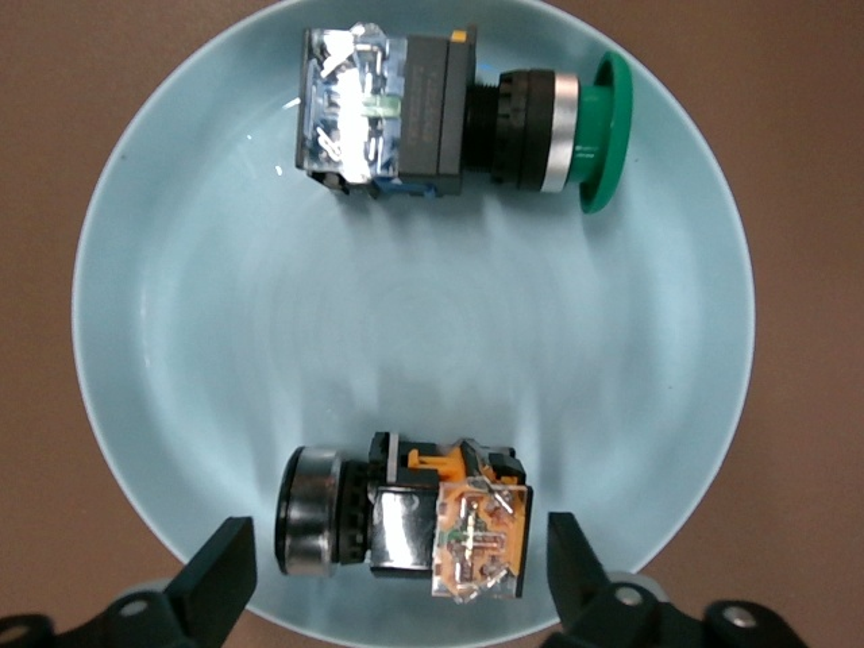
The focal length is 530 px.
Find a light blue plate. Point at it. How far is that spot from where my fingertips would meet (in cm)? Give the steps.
Where the fingertips would meet: at (403, 527), depth ≈ 16.4 cm
Light blue plate: at (262, 313), depth ≈ 15.9 cm
Ahead = object depth − fingertip depth = 15.9 − 16.4 = -0.5 cm
Right of the fingertips ≈ -4.3 cm
Down from the fingertips ≈ -6.7 cm
Straight-line distance = √(ahead² + right² + down²) = √((-0.5)² + (-4.3)² + (-6.7)²) = 8.0 cm
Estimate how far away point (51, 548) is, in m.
0.172
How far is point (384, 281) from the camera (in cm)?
15.8
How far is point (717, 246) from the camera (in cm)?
14.2
